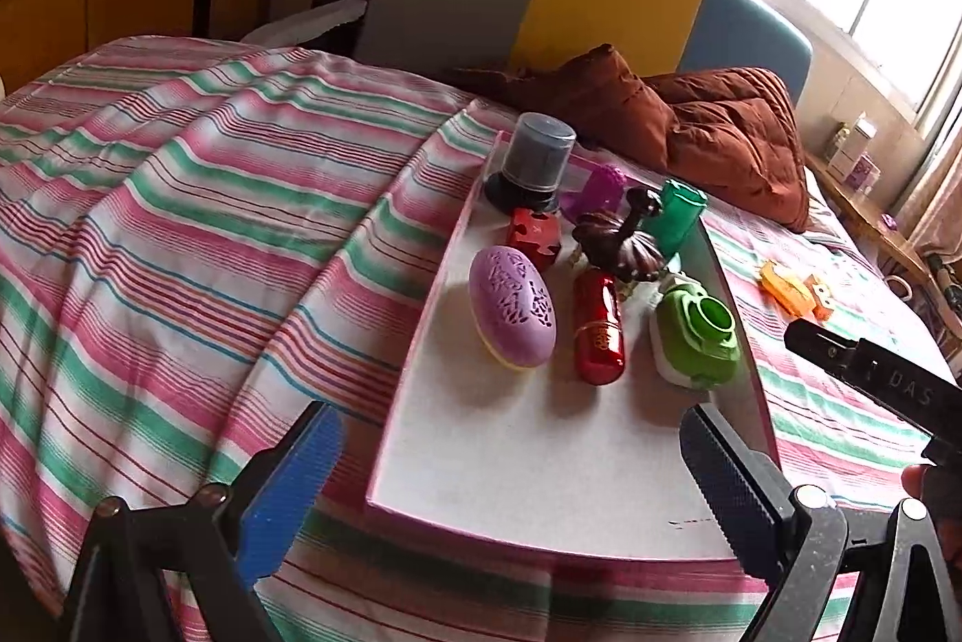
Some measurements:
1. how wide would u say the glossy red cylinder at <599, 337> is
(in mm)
25 mm
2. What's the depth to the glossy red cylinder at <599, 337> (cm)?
Depth: 21.1 cm.
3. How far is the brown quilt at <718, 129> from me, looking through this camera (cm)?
I'd estimate 47.9 cm.
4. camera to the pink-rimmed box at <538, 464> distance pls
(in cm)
It's 17.6 cm away.
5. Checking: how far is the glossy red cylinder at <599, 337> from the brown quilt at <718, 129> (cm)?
About 41.8 cm apart.
